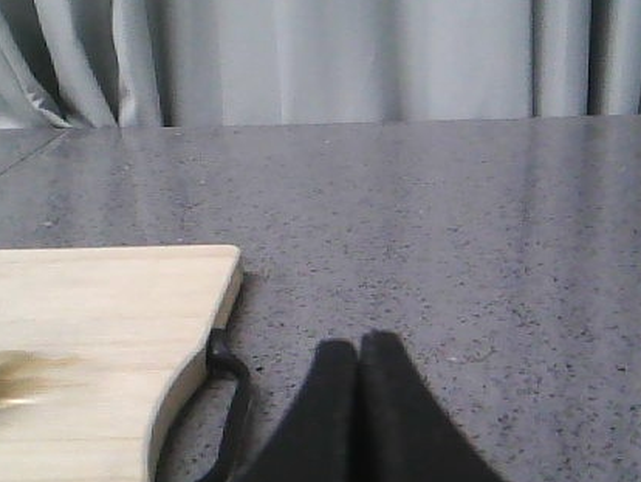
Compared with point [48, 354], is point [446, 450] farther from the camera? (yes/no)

No

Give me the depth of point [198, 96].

73.2 cm

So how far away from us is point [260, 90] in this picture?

71.3 cm

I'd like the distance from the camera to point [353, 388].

9.7 cm

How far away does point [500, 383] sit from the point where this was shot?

30.5 cm

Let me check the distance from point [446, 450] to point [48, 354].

25.8 cm

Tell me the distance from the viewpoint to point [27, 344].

31.7 cm

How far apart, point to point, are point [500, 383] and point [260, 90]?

47.2 cm

